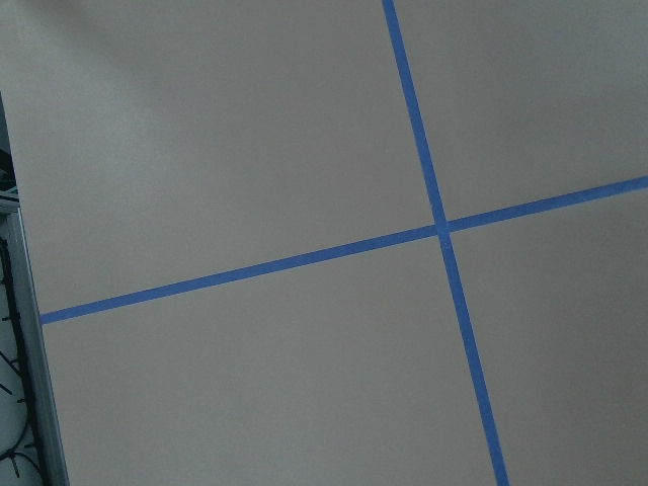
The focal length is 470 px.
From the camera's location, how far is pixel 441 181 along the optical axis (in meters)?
0.412

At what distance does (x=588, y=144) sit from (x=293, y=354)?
31.2cm

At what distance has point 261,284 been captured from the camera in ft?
1.409

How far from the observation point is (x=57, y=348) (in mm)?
453

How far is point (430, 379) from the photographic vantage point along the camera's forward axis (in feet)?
1.328

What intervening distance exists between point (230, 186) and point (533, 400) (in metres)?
0.323

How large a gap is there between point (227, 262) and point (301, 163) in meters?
0.114

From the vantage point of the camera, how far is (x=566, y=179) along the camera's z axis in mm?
398

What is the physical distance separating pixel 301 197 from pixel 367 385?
17.6 cm

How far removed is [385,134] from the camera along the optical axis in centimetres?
42.1

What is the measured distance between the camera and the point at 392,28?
1.394ft

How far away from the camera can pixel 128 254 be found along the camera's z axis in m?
0.448

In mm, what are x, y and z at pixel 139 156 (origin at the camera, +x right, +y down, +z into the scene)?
(-178, -86, 452)

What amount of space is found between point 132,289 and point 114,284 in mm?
18

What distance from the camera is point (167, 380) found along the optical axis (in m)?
0.437

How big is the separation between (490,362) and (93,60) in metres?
0.469

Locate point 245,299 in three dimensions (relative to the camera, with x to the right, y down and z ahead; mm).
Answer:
(-72, 49, 431)

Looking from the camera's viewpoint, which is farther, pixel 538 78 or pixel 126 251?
pixel 126 251

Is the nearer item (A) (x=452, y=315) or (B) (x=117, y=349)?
(A) (x=452, y=315)

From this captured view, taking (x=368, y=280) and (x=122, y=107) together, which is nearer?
(x=368, y=280)

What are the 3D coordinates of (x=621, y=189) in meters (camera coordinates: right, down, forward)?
(0.248, -0.047, 0.392)
